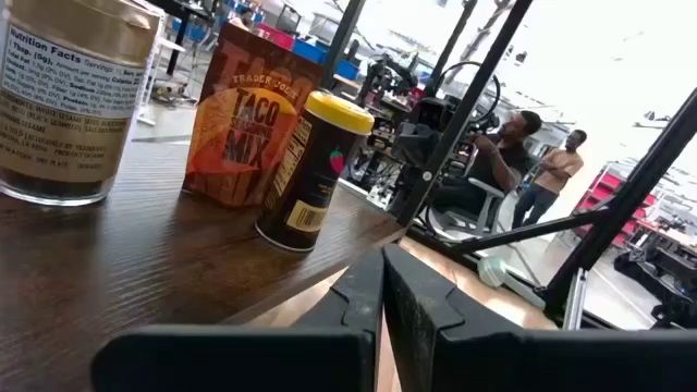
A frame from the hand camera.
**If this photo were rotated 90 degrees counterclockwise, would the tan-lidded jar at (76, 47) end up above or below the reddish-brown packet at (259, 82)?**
below

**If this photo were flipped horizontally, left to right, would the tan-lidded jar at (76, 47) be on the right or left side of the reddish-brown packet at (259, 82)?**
right

